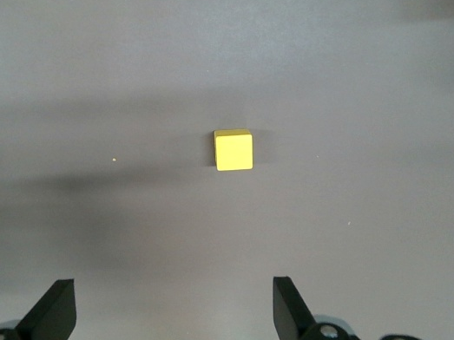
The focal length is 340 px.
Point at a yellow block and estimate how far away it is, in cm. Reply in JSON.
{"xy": [233, 143], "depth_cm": 46.2}
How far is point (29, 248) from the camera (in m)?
0.561
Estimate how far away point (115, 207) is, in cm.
53.9
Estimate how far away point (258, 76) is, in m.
0.480
